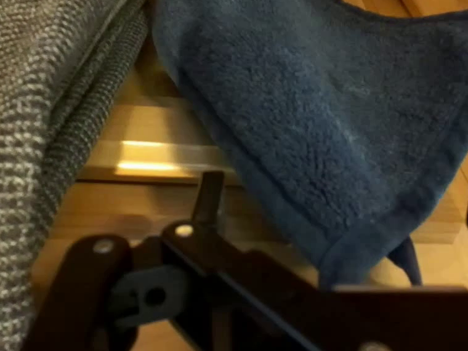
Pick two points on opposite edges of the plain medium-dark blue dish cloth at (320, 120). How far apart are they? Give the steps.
Real span ≈ 15.1 cm
Endpoints: (167, 73), (460, 163)
Apparent span = √((460 - 167)² + (163 - 73)²) = 307 px
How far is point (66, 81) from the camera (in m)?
0.164
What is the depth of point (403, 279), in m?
0.174
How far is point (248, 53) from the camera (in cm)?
20.5
